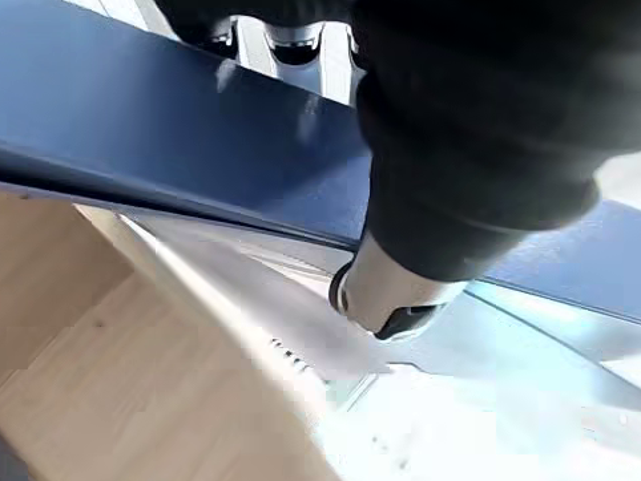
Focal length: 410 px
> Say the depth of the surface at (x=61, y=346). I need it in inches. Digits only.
25.4
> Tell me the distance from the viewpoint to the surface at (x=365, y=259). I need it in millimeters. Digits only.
103
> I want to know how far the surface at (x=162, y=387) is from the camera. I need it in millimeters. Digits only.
644
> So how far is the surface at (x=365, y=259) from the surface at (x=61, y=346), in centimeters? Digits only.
69.0
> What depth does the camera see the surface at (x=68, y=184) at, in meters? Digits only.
0.114
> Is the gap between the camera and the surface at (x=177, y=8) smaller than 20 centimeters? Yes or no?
Yes.
